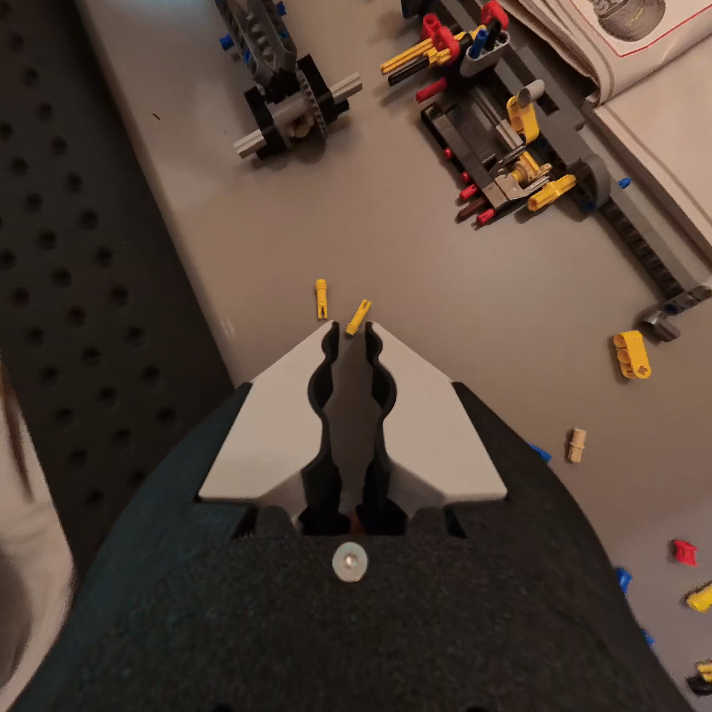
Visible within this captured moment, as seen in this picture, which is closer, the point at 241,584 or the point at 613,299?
the point at 241,584

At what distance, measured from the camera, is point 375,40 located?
170mm

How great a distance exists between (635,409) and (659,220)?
9.9cm

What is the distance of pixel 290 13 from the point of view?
0.572 ft

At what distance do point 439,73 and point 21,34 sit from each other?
0.735 feet

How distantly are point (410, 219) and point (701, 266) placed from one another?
0.490ft

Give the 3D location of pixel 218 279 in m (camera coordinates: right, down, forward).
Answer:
(-0.077, -0.042, 0.166)

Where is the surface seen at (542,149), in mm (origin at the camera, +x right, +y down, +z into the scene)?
(99, -109, 158)

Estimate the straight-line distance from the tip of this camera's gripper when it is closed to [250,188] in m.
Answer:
0.100

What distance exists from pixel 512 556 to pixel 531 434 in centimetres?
11.5

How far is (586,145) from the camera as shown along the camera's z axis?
151 millimetres

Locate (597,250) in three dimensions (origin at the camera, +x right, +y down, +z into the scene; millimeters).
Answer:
(126, -55, 156)

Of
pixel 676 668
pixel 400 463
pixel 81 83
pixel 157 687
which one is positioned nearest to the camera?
pixel 157 687

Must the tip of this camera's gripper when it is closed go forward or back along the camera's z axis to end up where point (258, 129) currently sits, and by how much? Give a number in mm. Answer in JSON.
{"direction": "forward", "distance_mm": 19}

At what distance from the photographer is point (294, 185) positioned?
6.59 inches

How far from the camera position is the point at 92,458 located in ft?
0.465

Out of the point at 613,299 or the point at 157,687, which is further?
the point at 613,299

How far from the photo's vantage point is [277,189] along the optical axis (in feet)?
0.551

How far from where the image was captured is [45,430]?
144 millimetres

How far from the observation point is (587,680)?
38 mm

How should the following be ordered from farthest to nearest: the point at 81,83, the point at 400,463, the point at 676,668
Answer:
the point at 81,83 > the point at 676,668 > the point at 400,463

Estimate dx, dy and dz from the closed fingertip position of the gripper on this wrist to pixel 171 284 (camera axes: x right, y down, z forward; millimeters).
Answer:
(-94, -22, 2)

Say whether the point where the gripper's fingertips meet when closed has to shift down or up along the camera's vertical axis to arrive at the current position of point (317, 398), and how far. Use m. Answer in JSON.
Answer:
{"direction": "down", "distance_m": 0.029}

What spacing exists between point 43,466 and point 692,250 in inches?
13.34

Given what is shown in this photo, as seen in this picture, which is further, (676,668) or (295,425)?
(676,668)

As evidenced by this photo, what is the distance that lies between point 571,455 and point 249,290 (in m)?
0.186

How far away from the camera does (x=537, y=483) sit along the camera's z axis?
66mm
